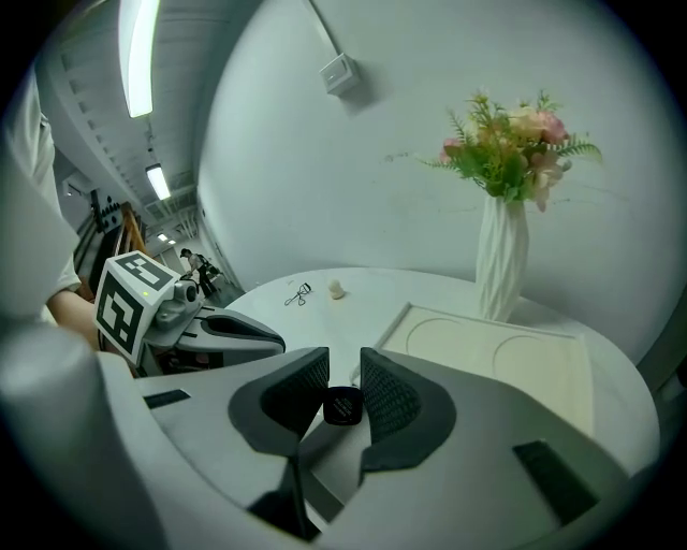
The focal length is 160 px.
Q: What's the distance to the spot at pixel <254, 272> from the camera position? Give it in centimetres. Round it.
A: The depth is 163 centimetres.
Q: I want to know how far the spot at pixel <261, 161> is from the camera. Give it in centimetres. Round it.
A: It's roughly 66 centimetres from the lens.
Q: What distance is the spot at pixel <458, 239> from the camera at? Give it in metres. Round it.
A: About 0.34 metres.
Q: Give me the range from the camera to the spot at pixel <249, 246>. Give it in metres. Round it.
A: About 1.35 metres from the camera.
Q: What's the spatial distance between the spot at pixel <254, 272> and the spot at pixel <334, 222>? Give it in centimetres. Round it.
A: I'd say 142 centimetres.
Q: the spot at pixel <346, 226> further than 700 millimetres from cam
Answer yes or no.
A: No.
